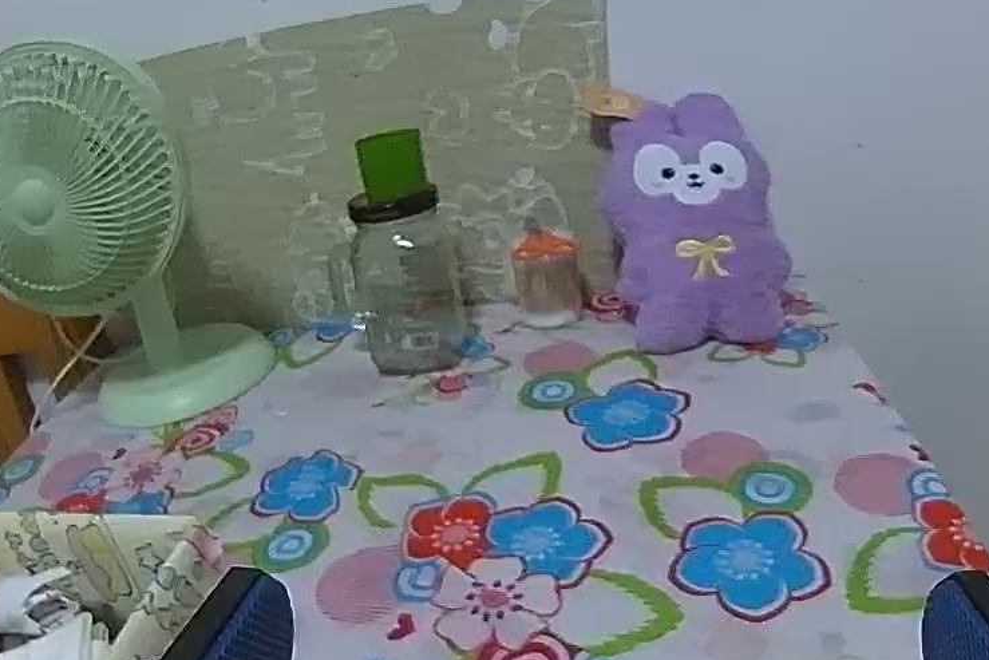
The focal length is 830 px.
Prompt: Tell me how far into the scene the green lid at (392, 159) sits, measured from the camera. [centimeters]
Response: Close to 59.5 centimeters.

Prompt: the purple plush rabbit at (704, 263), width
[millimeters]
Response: Around 123 millimeters across.

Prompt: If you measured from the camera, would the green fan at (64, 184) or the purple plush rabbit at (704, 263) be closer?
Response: The green fan, it seems.

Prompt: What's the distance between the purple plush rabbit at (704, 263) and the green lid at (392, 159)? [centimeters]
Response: roughly 24.9 centimeters

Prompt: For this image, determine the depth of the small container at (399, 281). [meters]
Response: Approximately 0.622 meters.

